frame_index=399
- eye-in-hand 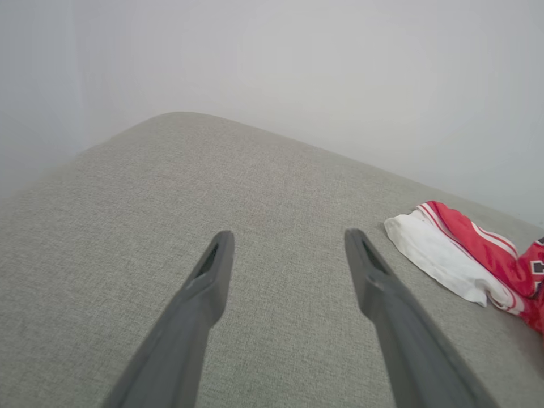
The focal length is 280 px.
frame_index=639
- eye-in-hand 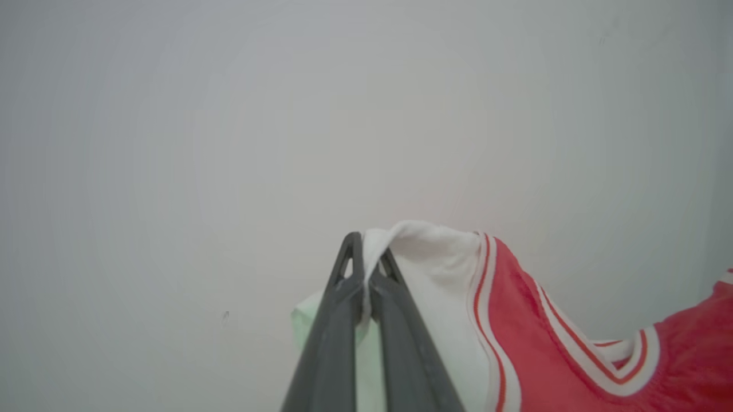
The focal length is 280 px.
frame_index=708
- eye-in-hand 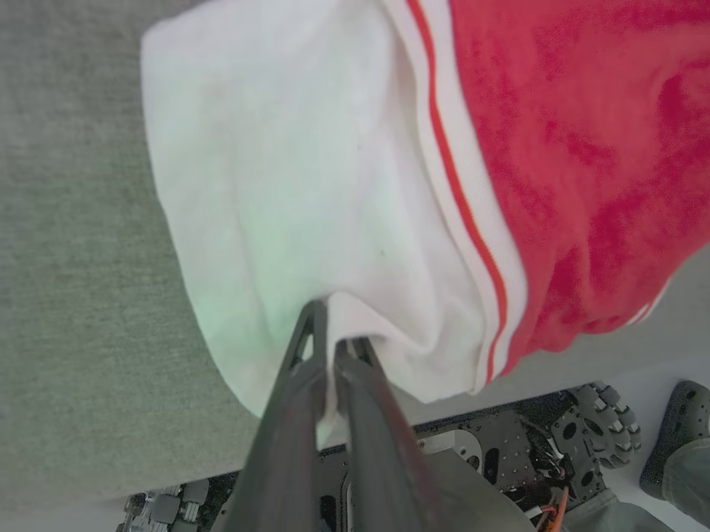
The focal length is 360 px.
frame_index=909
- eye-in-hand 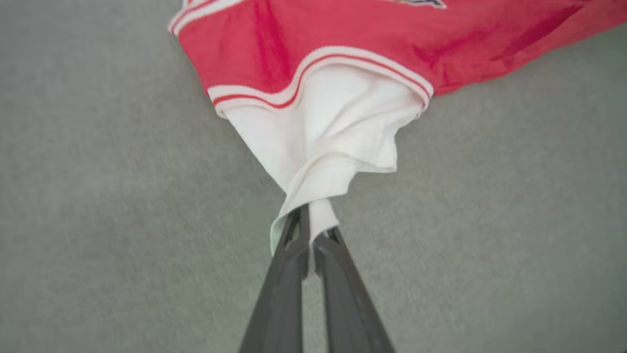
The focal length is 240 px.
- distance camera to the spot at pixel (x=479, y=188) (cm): 17.0
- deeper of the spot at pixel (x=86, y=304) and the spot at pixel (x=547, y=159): spot at pixel (x=547, y=159)
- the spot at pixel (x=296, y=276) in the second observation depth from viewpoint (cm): 30.5
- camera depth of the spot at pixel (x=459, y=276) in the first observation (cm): 25.8
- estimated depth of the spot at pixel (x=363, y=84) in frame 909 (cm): 14.9
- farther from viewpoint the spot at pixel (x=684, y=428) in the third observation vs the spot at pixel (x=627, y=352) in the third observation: spot at pixel (x=684, y=428) in the third observation
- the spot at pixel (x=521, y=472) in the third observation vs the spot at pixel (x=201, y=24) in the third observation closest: spot at pixel (x=201, y=24) in the third observation
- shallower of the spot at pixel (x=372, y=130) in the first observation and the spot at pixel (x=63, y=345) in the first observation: spot at pixel (x=63, y=345) in the first observation
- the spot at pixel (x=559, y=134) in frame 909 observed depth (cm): 17.9
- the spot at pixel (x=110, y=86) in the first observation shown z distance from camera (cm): 62.1
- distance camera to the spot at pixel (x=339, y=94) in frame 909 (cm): 14.4
